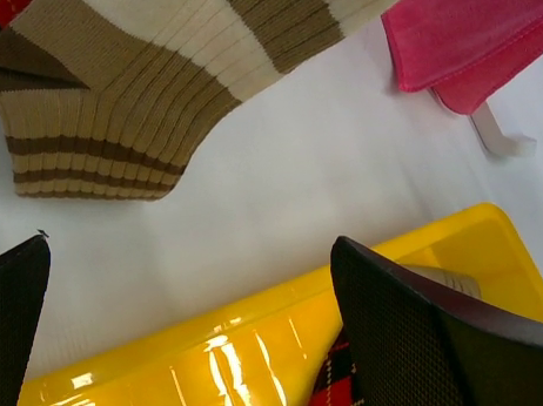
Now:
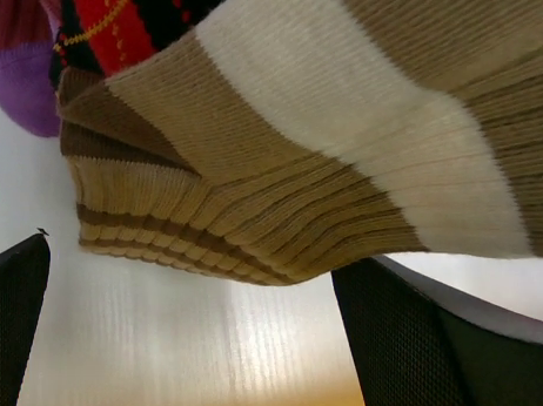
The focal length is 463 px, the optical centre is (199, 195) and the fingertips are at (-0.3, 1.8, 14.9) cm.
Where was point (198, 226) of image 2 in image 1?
[99, 137]
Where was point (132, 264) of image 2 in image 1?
[64, 207]
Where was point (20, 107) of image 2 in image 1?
out of view
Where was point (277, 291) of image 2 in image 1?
[178, 196]
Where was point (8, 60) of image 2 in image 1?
out of view
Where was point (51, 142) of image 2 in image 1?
out of view
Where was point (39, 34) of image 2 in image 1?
out of view
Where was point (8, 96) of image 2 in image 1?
out of view
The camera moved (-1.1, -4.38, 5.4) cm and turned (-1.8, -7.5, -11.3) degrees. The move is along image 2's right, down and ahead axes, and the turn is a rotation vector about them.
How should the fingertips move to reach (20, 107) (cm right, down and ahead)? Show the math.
Same point in image 1: out of view, so can't triangulate
Depth by eye ≈ 22.5 cm
Right of the camera = (x - centre x) * depth / focal length = (20 - 199) * 22.5 / 463 = -8.7 cm
Down from the camera = (y - centre y) * depth / focal length = (107 - 195) * 22.5 / 463 = -4.3 cm
Offset = (right, down, depth) - fingertips = (-8.7, -4.3, 22.5) - (-0.3, 1.8, 14.9) = (-8.4, -6.1, 7.6) cm
If I closed now, would that point be between the fingertips? no
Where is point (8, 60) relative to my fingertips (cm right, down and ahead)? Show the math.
Same point in image 1: out of view, so can't triangulate
Depth by eye ≈ 22.5 cm
Right of the camera = (x - centre x) * depth / focal length = (8 - 199) * 22.5 / 463 = -9.3 cm
Down from the camera = (y - centre y) * depth / focal length = (60 - 195) * 22.5 / 463 = -6.6 cm
Offset = (right, down, depth) - fingertips = (-9.3, -6.6, 22.5) - (-0.3, 1.8, 14.9) = (-9.0, -8.4, 7.6) cm
If I closed now, would that point be between the fingertips? no
